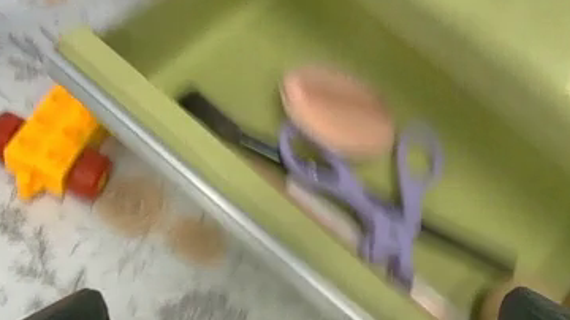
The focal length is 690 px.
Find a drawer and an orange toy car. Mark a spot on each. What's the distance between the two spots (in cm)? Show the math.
Drawer: pixel (255, 21), depth ~ 35.7 cm
Orange toy car: pixel (45, 144), depth ~ 34.5 cm
Offset in the image plane ~ 12.4 cm
Depth offset = 35.7 - 34.5 = 1.2 cm
Straight-line distance = sqrt(offset in the image plane**2 + depth offset**2) = sqrt(12.4**2 + 1.2**2) = 12.5 cm
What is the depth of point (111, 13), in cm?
43.6
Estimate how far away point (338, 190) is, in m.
0.302
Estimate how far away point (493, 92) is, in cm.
27.5
